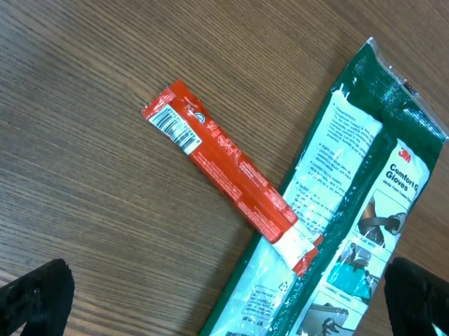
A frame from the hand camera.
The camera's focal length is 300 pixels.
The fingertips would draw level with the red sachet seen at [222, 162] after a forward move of 11 cm.
